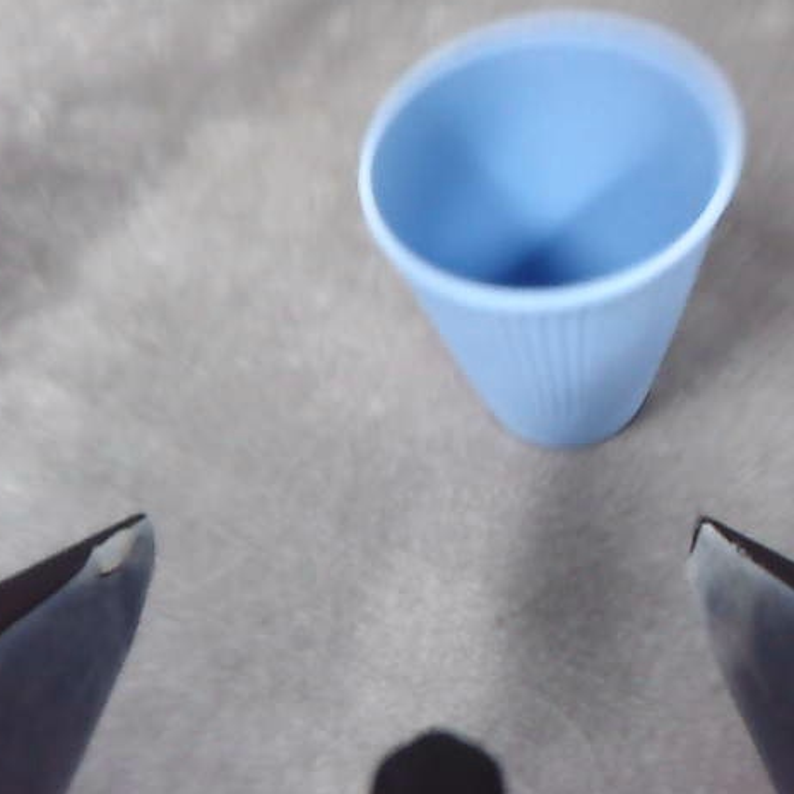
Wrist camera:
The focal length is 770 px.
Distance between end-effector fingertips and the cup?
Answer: Around 124 millimeters, I'd say.
